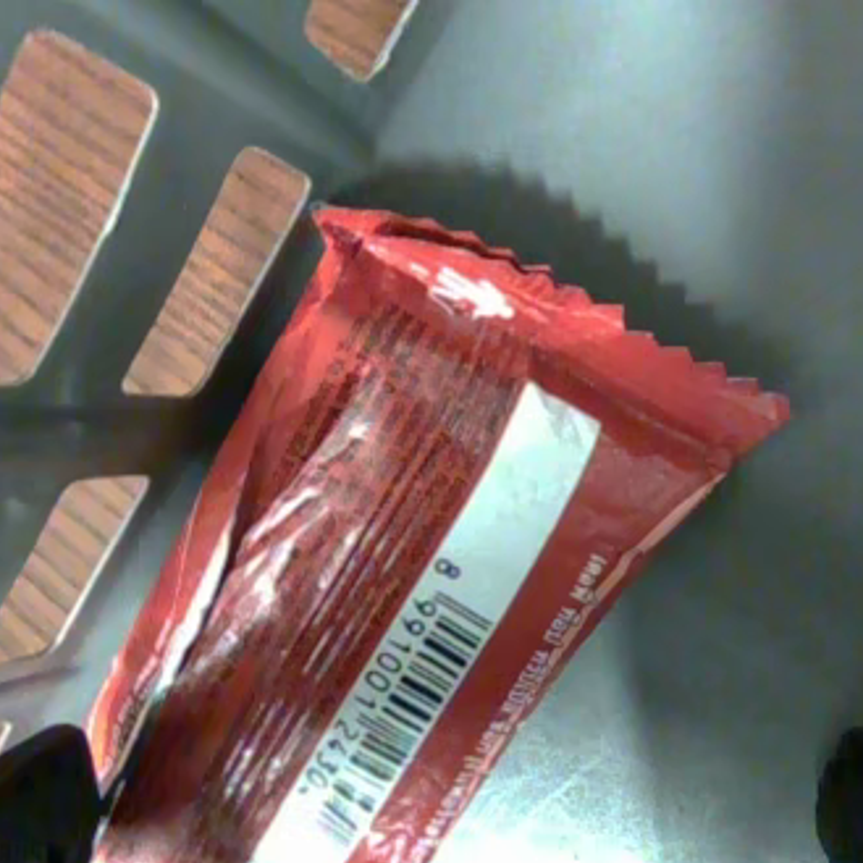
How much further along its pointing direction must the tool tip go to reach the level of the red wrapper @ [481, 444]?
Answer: 1.0 cm.
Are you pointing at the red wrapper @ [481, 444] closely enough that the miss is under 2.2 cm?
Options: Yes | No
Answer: No
